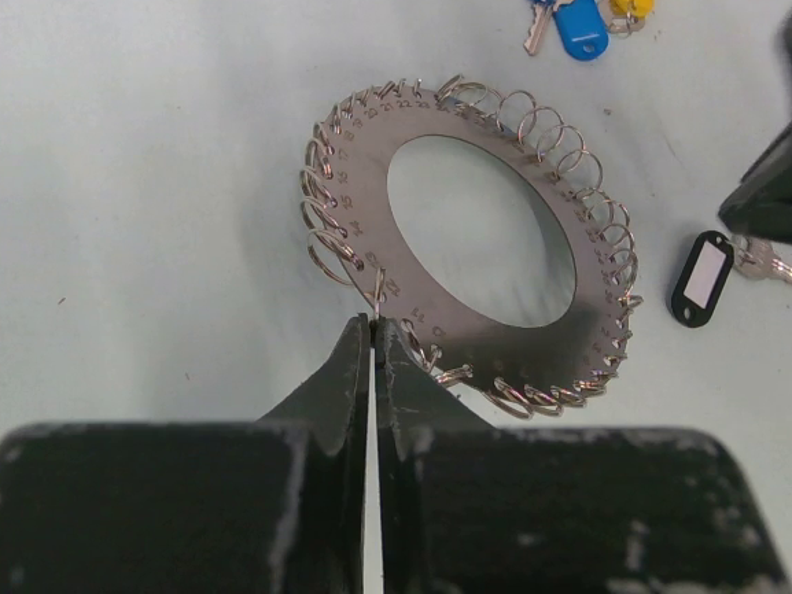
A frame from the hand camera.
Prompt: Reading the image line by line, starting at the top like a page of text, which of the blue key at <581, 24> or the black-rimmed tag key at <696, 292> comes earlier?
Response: the blue key

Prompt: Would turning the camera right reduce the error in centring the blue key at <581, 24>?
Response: yes

